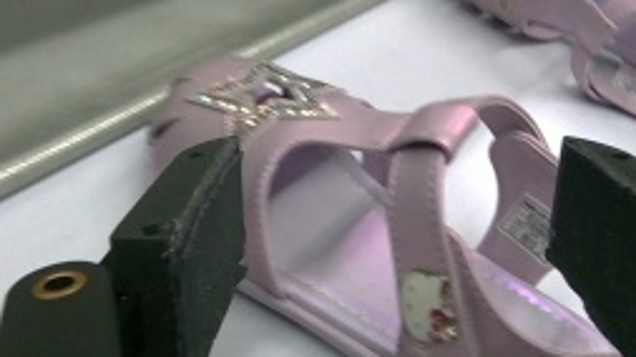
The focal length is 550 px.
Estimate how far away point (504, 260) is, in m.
0.18
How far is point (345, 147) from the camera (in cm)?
14.7
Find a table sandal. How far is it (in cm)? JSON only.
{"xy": [423, 305], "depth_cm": 12.1}
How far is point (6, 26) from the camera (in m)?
0.25
